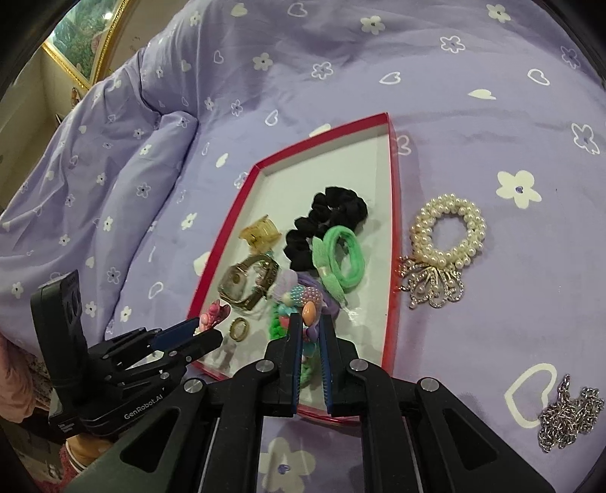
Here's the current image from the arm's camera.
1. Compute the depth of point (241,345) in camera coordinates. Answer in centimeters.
19.8cm
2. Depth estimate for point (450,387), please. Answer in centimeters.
9.7cm
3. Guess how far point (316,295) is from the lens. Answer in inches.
5.7in
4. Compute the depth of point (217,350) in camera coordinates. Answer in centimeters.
20.9cm
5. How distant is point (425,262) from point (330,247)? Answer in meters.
0.066m
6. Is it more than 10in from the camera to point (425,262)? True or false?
false
